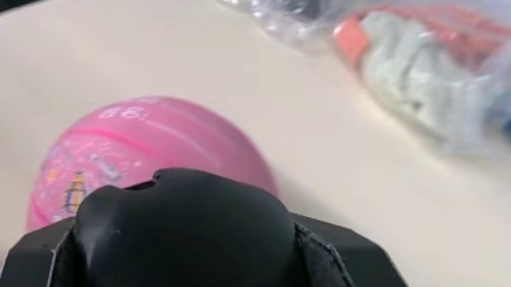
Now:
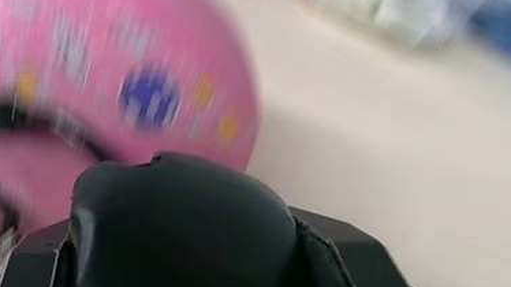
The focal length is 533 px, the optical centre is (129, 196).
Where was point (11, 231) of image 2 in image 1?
out of view
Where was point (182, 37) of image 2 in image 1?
hidden
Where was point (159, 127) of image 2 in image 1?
hidden
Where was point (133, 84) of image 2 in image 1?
hidden
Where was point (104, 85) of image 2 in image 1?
hidden
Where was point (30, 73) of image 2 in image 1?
hidden
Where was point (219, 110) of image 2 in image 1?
hidden
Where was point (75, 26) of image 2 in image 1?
hidden
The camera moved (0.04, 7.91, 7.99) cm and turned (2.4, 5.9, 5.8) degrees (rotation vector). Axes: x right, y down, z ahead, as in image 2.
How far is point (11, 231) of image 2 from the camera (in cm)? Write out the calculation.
In image 1: out of view, so can't triangulate
Estimated depth ~ 21.7 cm
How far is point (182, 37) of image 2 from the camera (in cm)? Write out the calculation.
In image 1: hidden, so can't triangulate
Estimated depth ~ 23.6 cm
